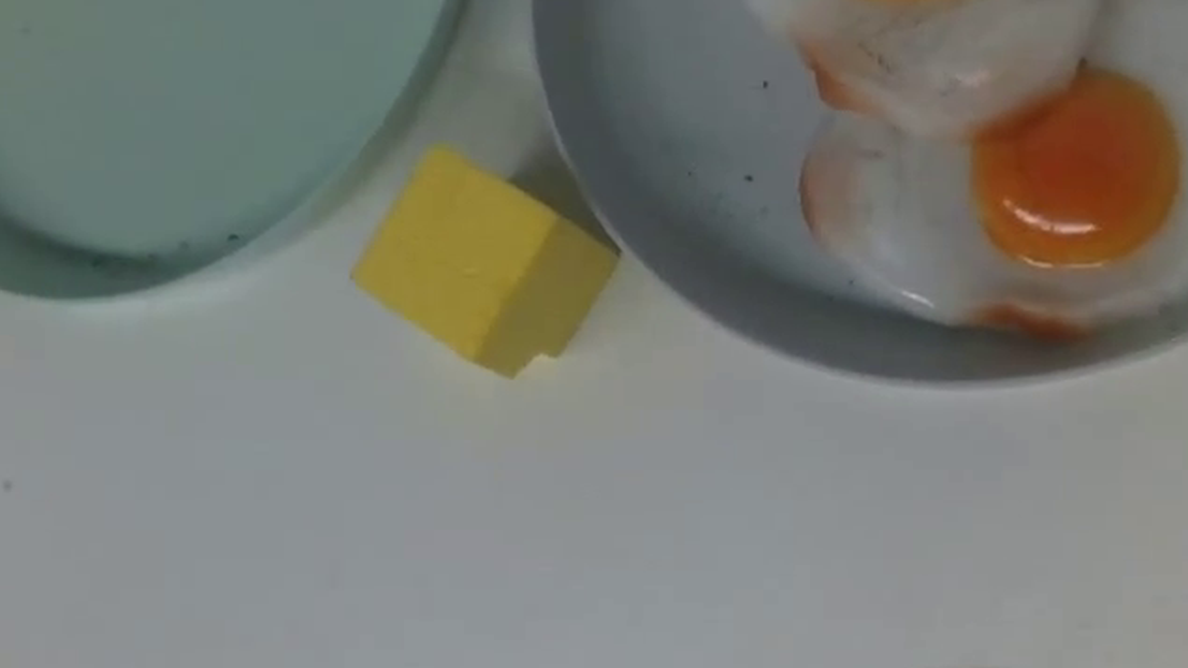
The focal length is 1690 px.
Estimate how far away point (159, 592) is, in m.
0.397
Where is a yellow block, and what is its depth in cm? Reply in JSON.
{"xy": [481, 264], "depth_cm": 33.7}
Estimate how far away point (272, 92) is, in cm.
40.3
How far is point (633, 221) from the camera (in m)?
0.347
